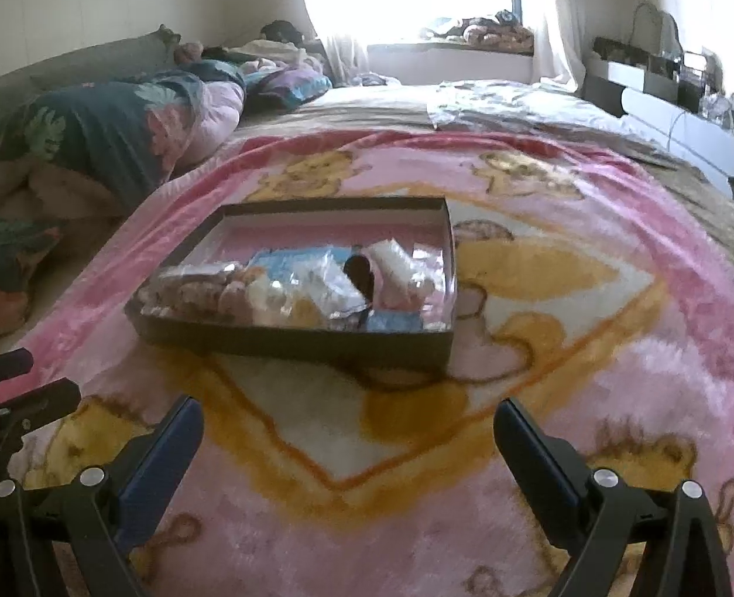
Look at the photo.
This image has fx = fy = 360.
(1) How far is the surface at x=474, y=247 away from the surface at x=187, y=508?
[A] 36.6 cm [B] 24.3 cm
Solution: A
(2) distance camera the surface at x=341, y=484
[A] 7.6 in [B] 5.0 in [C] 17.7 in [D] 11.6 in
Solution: A
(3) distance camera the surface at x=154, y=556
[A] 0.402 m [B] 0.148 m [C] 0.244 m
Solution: B
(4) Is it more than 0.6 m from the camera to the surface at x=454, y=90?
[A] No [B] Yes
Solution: B
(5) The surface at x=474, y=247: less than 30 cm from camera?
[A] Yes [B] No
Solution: B
